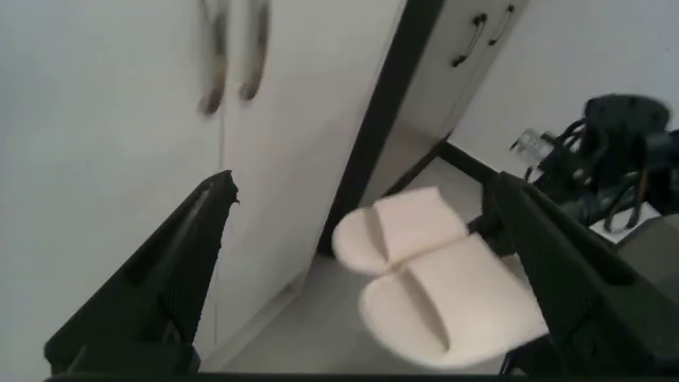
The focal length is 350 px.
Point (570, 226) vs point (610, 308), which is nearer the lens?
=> point (610, 308)
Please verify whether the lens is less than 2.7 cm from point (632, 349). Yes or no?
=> No.
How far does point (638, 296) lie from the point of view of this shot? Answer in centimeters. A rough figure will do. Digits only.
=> 7
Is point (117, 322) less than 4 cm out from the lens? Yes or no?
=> No.
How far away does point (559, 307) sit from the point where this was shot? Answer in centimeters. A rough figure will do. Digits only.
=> 9
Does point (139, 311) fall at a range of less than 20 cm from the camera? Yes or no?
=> Yes.
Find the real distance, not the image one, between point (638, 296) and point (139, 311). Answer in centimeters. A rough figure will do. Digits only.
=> 11
